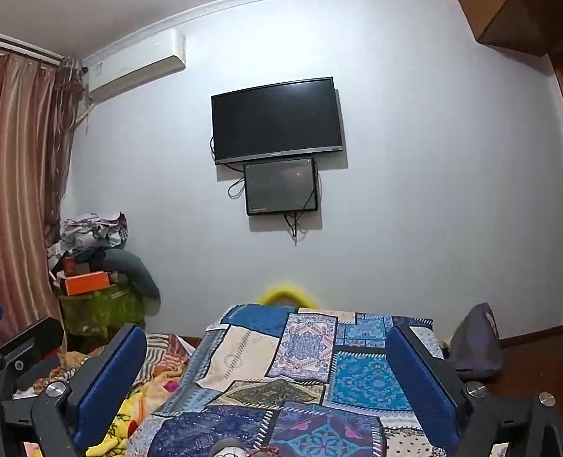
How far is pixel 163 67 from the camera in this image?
1.688 metres

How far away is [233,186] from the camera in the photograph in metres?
1.701

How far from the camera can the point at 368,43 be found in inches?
58.47

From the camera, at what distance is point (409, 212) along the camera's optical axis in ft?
4.968

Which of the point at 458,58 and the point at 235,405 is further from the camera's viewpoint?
the point at 458,58

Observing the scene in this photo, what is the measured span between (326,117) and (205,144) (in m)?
0.747

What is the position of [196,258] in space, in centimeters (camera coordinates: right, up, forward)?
(-52.8, -18.4, 177.3)

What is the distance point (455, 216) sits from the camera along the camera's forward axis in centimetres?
145.8

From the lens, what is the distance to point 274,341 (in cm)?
86.4

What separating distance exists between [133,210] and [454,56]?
2393 millimetres

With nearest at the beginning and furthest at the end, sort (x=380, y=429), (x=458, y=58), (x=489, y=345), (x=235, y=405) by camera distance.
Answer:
(x=380, y=429) < (x=235, y=405) < (x=489, y=345) < (x=458, y=58)

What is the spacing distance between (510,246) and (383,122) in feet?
3.565

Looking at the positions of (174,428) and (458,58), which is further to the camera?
(458,58)

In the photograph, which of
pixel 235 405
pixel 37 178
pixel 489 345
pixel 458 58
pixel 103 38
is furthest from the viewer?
pixel 103 38

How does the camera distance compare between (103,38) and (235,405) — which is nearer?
(235,405)

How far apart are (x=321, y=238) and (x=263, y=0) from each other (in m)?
1.689

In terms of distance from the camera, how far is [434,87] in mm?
1430

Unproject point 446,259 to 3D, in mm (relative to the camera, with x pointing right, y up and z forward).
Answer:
(953, -164, 1482)

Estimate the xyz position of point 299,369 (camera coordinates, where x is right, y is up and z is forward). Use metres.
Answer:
(0.055, -0.386, 0.739)

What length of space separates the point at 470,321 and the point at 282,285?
114.8 cm

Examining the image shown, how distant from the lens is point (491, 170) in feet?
4.566

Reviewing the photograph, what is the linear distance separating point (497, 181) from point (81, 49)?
3.225m

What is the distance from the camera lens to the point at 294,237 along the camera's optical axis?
1651 millimetres
